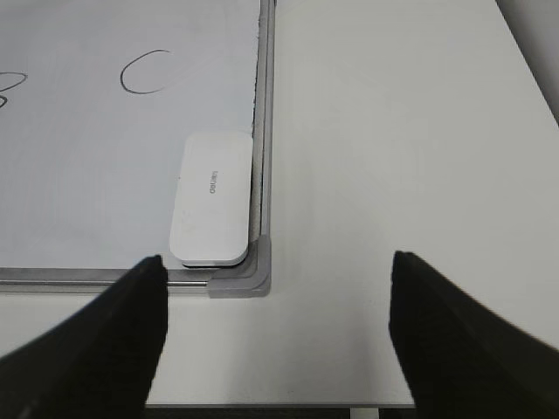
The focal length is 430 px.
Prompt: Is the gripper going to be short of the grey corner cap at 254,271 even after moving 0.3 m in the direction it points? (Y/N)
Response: N

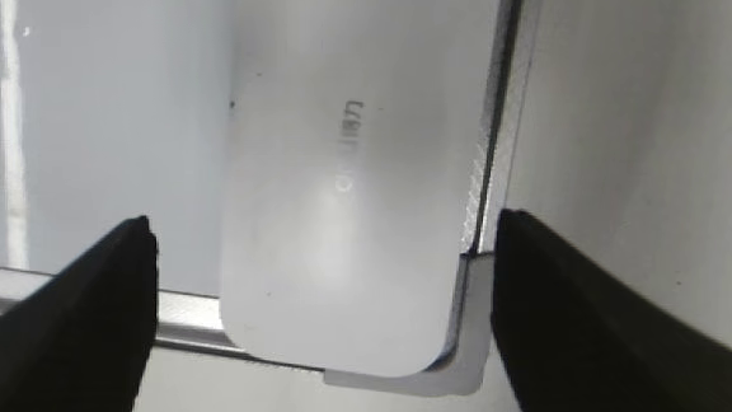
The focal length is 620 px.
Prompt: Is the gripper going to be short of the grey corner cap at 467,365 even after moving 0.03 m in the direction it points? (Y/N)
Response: Y

